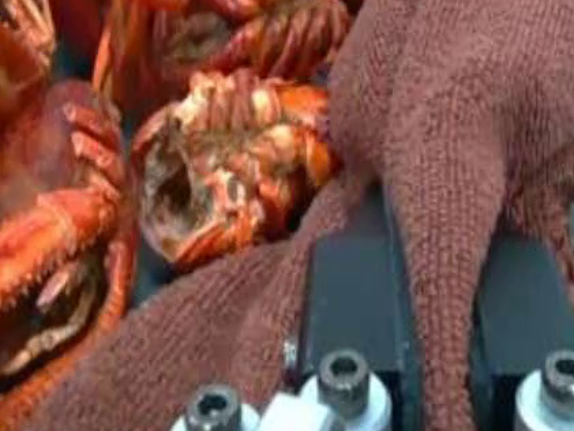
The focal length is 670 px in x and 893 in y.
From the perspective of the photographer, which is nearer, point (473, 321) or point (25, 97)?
point (473, 321)

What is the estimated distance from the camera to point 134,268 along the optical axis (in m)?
0.153

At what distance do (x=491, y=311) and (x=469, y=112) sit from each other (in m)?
0.030

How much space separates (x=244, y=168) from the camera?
155 millimetres

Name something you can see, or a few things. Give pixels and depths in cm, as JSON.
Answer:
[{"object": "rust-red towel", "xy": [510, 59], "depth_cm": 11.9}]

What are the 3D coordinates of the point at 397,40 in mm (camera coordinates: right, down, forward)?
(23, -27, 133)

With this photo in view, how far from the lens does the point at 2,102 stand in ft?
0.515

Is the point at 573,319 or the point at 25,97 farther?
the point at 25,97

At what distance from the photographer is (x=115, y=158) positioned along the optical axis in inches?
6.19

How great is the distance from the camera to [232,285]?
0.130 metres

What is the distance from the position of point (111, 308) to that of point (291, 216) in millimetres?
43

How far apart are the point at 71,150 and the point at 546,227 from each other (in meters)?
0.102

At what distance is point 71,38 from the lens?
0.617ft

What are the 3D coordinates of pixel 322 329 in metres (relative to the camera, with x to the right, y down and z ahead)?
(0.005, 0.012, 0.096)

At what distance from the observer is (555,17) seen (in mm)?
127

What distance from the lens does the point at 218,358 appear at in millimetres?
125

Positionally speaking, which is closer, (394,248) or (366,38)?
(394,248)
